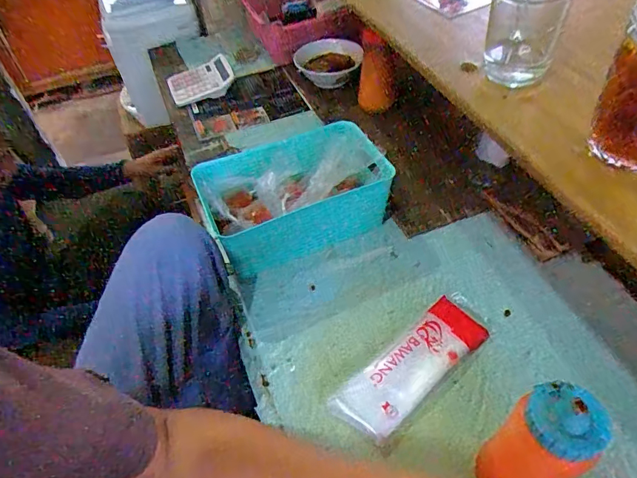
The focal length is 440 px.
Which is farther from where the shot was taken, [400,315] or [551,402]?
[400,315]

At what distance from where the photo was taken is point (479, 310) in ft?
2.061

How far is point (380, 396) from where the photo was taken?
1.752ft

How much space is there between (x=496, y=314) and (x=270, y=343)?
318 millimetres

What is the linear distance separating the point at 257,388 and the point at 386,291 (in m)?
0.232

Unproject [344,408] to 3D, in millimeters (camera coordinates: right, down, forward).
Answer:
(32, 203, 529)

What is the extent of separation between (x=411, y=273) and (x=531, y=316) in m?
0.174

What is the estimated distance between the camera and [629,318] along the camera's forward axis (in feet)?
1.968

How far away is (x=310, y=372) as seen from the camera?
1.858 ft

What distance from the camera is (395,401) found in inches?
20.91

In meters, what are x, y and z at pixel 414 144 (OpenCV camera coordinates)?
(0.153, -0.152, 0.709)

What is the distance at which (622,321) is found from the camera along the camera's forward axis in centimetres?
60.2

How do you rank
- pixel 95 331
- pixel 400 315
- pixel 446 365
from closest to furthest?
pixel 95 331
pixel 446 365
pixel 400 315

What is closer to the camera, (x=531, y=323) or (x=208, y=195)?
(x=531, y=323)

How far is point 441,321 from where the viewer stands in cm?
59.7

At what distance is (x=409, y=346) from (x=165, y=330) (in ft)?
1.009

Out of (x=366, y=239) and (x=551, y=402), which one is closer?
(x=551, y=402)

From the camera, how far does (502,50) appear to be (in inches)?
20.33

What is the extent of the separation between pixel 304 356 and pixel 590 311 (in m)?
0.406

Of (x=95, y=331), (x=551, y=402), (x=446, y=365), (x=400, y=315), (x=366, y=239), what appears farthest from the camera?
(x=366, y=239)

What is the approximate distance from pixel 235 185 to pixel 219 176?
0.030m

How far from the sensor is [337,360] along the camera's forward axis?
1.889 feet

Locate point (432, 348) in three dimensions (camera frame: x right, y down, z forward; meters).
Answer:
(0.149, 0.142, 0.574)
